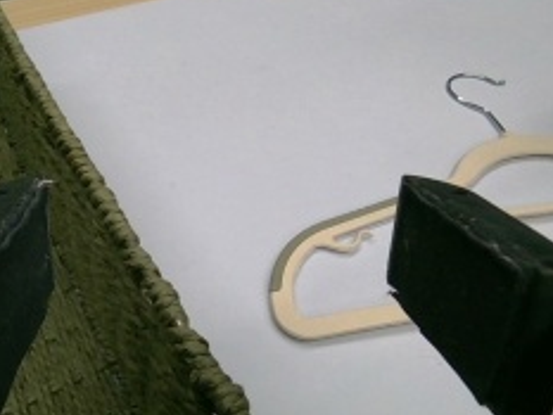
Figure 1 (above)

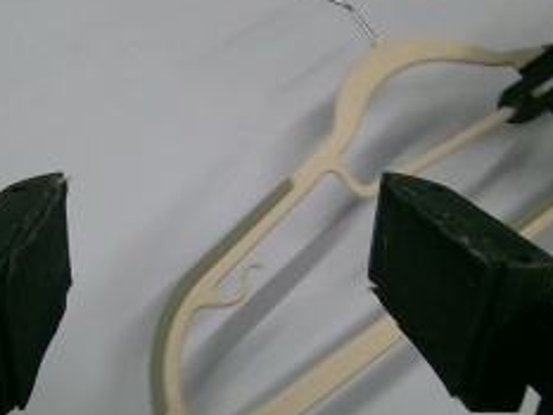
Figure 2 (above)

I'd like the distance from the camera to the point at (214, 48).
36.4cm
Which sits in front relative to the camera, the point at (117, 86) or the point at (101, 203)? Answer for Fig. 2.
the point at (101, 203)
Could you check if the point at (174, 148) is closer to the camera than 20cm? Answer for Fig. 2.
no
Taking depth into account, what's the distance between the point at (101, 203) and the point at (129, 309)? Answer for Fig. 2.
6.6cm
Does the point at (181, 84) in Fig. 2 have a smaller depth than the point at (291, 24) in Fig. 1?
yes
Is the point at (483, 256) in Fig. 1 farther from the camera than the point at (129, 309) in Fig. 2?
no
